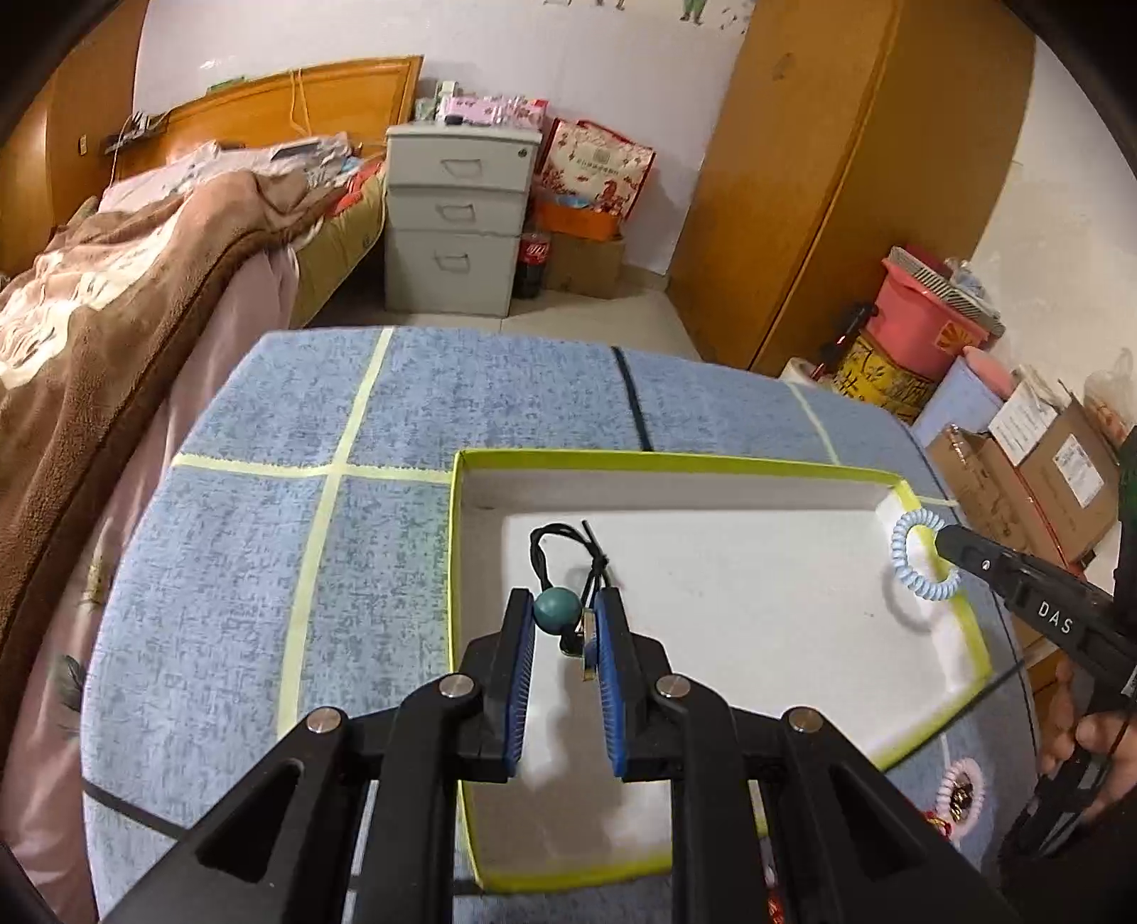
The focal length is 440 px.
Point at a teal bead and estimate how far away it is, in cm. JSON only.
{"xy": [554, 608], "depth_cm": 11.9}
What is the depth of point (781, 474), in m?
0.205
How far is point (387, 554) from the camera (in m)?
0.162
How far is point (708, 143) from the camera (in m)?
1.144
